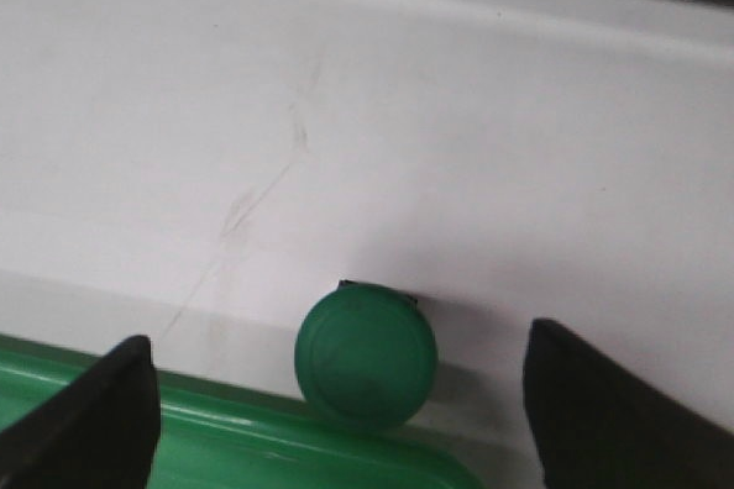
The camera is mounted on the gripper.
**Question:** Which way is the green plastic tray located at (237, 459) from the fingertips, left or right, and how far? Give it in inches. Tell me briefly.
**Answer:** Close to 1.6 in to the left.

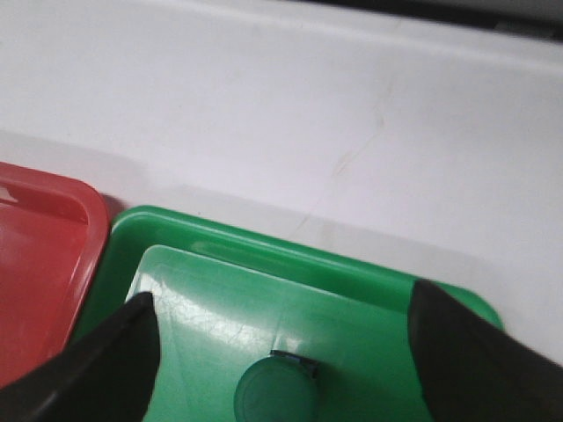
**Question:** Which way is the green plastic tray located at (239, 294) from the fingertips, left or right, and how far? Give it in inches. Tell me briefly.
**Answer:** Close to 1.2 in to the left.

